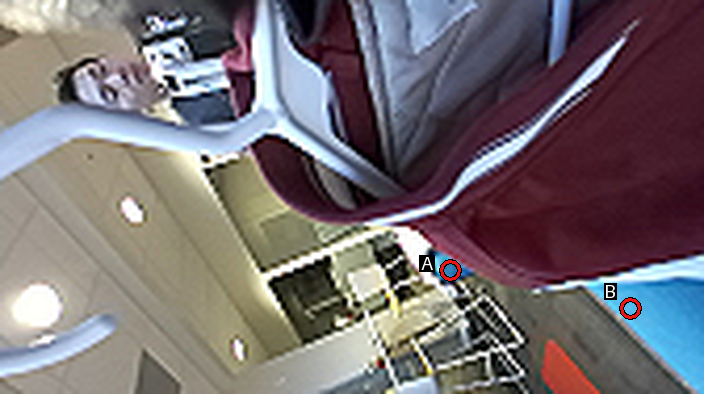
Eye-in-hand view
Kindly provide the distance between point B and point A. Point B and point A are 1040 millimetres apart.
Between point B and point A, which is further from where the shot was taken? Depth comparison of point A and point B: the farther is point A.
